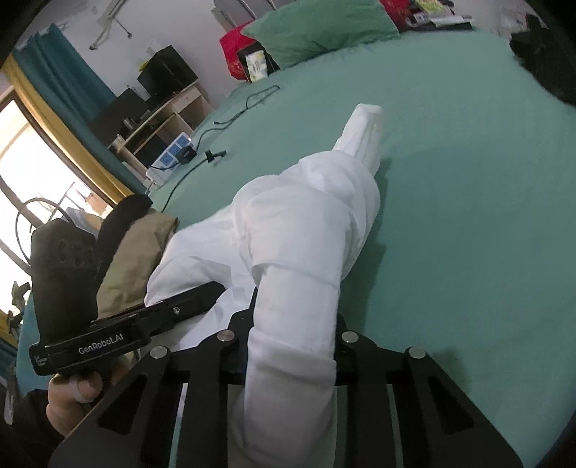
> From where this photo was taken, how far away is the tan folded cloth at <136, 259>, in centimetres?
approx. 29.0 cm
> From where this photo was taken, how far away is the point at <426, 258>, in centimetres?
approx. 13.0 cm
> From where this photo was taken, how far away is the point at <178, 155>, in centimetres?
approx. 58.0 cm
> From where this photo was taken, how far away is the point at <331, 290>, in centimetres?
approx. 8.1 cm
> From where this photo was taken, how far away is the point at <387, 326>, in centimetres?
approx. 12.0 cm
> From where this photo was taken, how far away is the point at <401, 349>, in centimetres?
approx. 10.7 cm
